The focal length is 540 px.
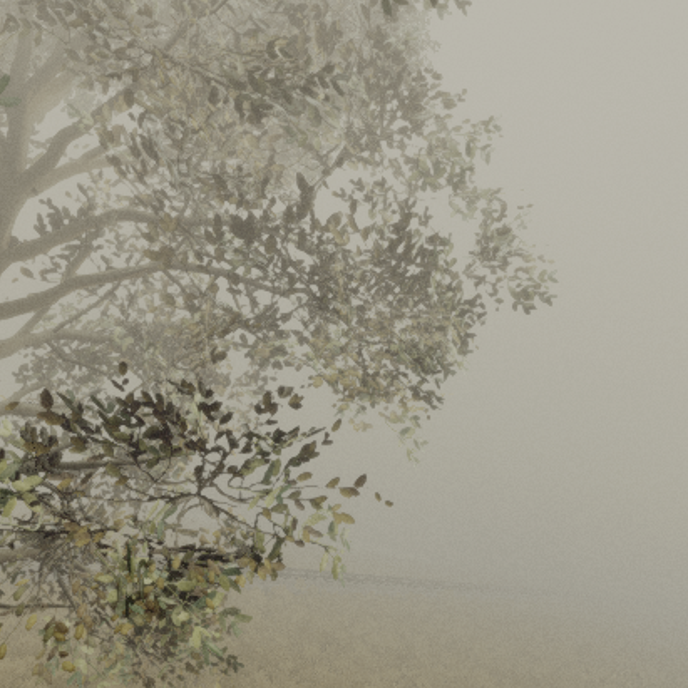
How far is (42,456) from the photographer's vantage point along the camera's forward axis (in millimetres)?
4881

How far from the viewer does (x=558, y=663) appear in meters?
24.6

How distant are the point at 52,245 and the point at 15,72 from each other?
9.23ft

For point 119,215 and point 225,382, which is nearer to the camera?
point 119,215

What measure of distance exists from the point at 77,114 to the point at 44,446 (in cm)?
487

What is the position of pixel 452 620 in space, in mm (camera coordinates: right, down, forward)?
(6028, 14566, 30050)

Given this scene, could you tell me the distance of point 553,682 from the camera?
2102cm

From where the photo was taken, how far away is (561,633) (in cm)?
3348

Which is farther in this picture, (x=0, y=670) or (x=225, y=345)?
(x=0, y=670)

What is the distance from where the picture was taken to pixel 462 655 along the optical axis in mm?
22353

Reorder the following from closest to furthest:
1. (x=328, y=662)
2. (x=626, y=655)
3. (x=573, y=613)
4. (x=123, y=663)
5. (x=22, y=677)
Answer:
1. (x=123, y=663)
2. (x=22, y=677)
3. (x=328, y=662)
4. (x=626, y=655)
5. (x=573, y=613)

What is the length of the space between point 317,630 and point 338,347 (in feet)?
53.7

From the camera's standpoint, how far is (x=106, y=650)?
9.57 meters

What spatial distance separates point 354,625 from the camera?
79.9 ft

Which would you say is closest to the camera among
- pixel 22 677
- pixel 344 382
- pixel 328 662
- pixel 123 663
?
pixel 344 382

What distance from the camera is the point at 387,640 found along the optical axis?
21796 millimetres

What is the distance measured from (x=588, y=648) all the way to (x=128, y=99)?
108 ft

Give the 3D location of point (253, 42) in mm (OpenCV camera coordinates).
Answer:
(-830, -2838, 4826)

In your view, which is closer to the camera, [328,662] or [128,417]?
[128,417]

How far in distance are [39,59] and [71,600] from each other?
9.20 meters
